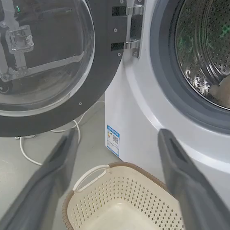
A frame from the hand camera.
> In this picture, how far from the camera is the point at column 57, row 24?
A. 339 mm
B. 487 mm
A
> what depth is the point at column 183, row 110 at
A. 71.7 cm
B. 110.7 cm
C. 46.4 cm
C
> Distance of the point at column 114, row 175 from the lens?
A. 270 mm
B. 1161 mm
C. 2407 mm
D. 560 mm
D
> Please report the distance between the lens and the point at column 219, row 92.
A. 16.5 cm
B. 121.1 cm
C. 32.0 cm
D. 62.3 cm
D
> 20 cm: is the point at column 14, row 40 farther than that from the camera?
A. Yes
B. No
A
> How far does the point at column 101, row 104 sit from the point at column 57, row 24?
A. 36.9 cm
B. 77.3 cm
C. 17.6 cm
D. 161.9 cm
B
